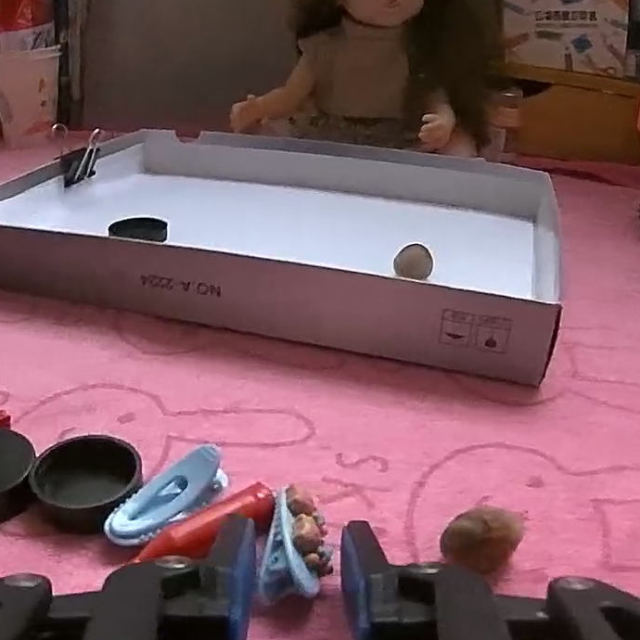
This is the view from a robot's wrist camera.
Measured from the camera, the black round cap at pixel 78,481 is 20 cm away.
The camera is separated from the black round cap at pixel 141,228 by 39 cm.
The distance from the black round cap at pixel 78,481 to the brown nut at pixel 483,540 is 12 cm.
